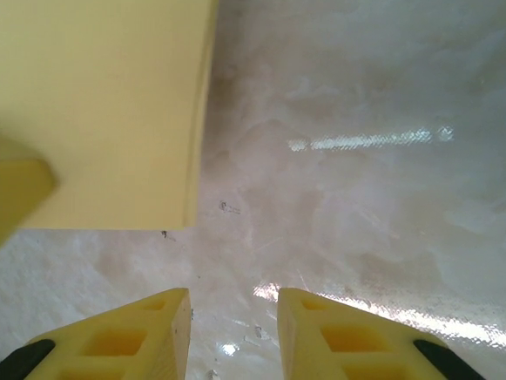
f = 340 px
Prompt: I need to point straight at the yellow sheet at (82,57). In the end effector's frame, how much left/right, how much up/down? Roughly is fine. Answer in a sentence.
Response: The alignment correction needed for the yellow sheet at (82,57) in the gripper's frame is 6 cm left and 6 cm up.

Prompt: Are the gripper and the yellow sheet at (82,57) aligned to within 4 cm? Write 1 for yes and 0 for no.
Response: 0

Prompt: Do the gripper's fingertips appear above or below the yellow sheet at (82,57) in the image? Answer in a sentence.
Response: In the image, the gripper's fingertips are below the yellow sheet at (82,57).

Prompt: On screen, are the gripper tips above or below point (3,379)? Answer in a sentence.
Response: In the picture, the gripper tips are above point (3,379).

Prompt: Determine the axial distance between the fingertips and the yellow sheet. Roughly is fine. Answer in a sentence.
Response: The along-axis distance from the fingertips to the yellow sheet works out to 6 cm.

